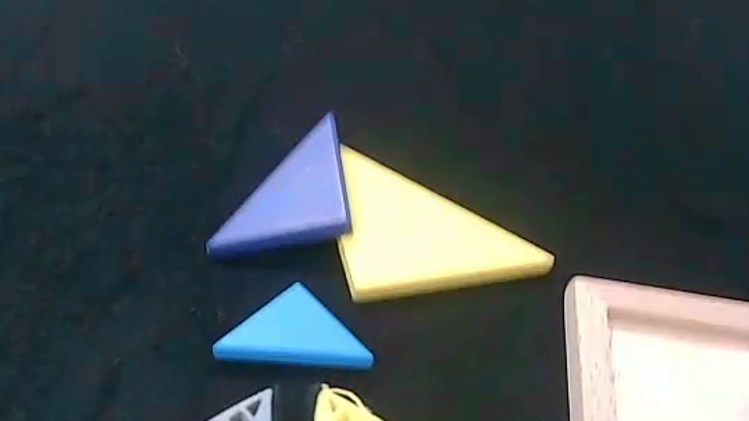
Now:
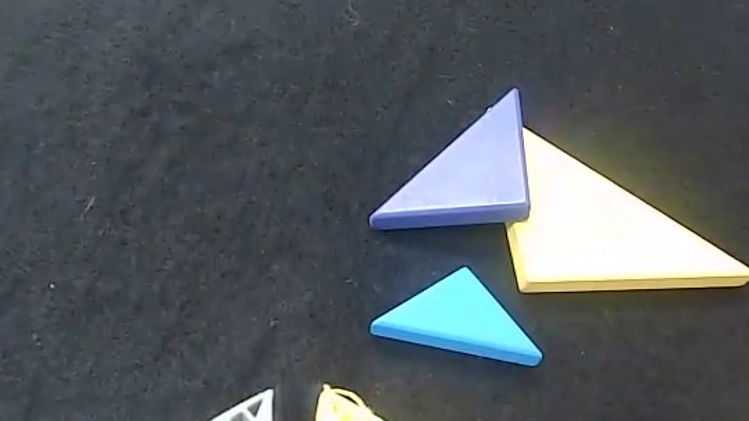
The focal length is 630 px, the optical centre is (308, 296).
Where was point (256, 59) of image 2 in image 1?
[86, 105]
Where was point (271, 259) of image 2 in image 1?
[113, 297]
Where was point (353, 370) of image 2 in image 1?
[201, 395]
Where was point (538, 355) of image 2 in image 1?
[371, 358]
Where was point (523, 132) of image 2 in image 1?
[340, 149]
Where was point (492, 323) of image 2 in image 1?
[327, 333]
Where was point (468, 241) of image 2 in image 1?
[299, 258]
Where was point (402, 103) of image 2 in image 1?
[232, 136]
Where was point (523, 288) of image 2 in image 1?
[355, 297]
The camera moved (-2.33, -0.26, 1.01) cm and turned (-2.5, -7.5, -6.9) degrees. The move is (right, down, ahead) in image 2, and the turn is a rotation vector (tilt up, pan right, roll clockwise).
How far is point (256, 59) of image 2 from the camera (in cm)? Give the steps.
In image 1: (86, 105)
Lens distortion: small
Without the rotation = (86, 105) rotated by (2.5, 7.5, 6.9) degrees = (198, 62)
Shift in x = 198 - 256 = -58 px
Pixels from centre = 198 - 308 = -110 px
Depth = (focal length × move right - pixels from centre × move ahead) / shift = (630 × (-2.33) - (-110) × 1.01) / (-58) = (-1467.9 - (-111.1)) / (-58) = -1356.8 / (-58) = 23.4 cm
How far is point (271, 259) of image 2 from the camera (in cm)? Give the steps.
In image 1: (113, 297)
Lens distortion: small
Without the rotation = (113, 297) rotated by (2.5, 7.5, 6.9) degrees = (203, 252)
Shift in x = 203 - 271 = -68 px
Pixels from centre = 203 - 308 = -105 px
Depth = (focal length × move right - pixels from centre × move ahead) / shift = (630 × (-2.33) - (-105) × 1.01) / (-68) = (-1467.9 - (-106.05)) / (-68) = -1361.85 / (-68) = 20.0 cm
